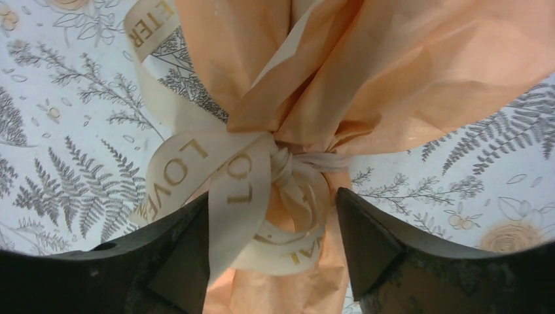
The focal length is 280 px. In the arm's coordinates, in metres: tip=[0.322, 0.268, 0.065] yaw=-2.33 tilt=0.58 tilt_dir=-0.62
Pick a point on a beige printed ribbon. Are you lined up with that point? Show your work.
Beige printed ribbon: pixel (243, 163)
Where the gripper would land: (278, 195)
Error right in the image ≈ -0.010 m
Error up in the image ≈ 0.028 m
Image right, in the arm's axes = (cos(yaw), sin(yaw)) = (cos(-2.33), sin(-2.33)) = (-0.688, -0.725)
Image up, in the arm's axes = (-sin(yaw), cos(yaw)) = (0.725, -0.688)
Move = error right * image right + error up * image up = -0.010 * (-0.688, -0.725) + 0.028 * (0.725, -0.688) = (0.027, -0.012) m
New position = tip + move = (0.322, 0.268) + (0.027, -0.012) = (0.349, 0.256) m
Length of the move = sqrt(0.027^2 + (-0.012)^2) = 0.030 m
Lined up (within 0.02 m)? 0.030 >= 0.02, so no
